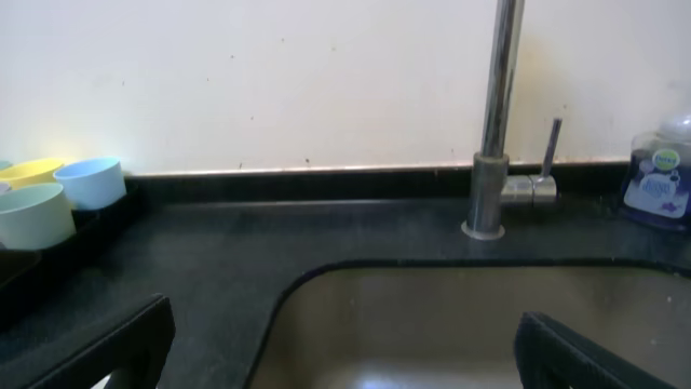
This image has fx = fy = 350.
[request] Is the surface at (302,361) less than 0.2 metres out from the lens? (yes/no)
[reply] No
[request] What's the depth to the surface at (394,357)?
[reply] I'd estimate 0.427 metres.
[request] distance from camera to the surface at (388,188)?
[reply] About 0.494 metres from the camera.
